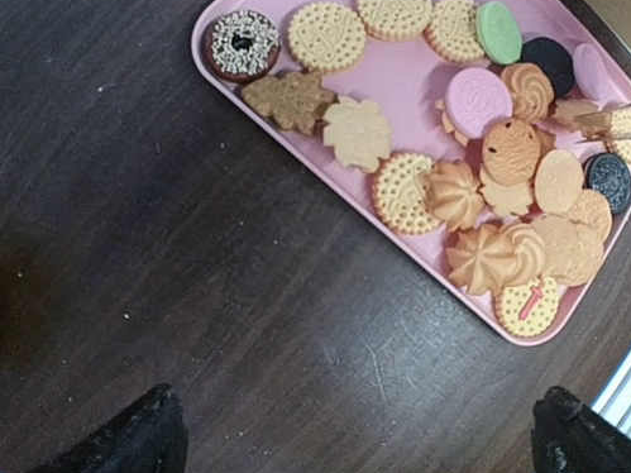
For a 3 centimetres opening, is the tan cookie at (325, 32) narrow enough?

nope

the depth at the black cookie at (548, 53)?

26.7 centimetres

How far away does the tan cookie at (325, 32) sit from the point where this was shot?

24.2 centimetres

